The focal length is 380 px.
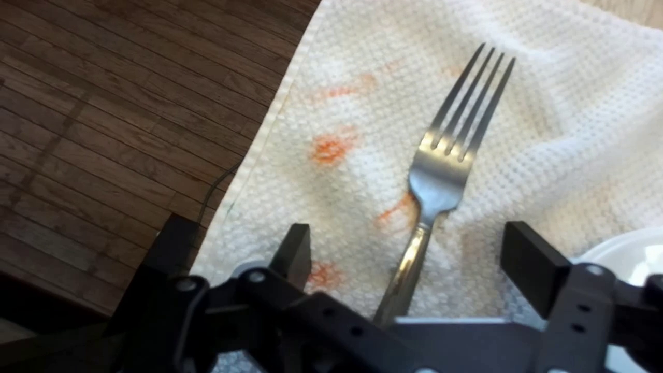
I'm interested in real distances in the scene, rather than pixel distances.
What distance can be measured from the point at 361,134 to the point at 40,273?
1165 mm

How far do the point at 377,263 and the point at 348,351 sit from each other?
0.090 meters

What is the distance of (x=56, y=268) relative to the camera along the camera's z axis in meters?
1.009

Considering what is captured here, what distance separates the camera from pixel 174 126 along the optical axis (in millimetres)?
1136

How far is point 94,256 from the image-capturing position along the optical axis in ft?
3.367

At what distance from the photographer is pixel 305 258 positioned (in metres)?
0.149

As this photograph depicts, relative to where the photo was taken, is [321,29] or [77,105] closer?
[321,29]

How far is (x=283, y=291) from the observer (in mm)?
107

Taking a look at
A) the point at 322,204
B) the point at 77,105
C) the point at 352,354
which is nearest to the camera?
the point at 352,354

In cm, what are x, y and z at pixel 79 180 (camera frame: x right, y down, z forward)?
(-71.5, -2.6, 106.7)

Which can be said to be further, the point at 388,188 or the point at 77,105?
the point at 77,105

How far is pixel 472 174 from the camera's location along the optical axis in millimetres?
178

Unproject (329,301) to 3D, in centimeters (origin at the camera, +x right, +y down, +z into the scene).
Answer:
(-0.1, 2.8, 9.4)

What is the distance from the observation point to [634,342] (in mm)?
114

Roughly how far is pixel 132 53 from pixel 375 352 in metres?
1.337

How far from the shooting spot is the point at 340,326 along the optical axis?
0.281 ft

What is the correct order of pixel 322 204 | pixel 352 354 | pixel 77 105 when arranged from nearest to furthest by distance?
1. pixel 352 354
2. pixel 322 204
3. pixel 77 105

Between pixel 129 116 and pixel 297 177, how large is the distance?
3.744 feet

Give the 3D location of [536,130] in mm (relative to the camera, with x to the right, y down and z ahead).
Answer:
(99, -29, 186)

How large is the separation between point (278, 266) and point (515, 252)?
0.094 m

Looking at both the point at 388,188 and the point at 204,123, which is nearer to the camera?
the point at 388,188

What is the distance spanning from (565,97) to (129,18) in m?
1.341

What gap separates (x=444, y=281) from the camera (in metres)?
0.166
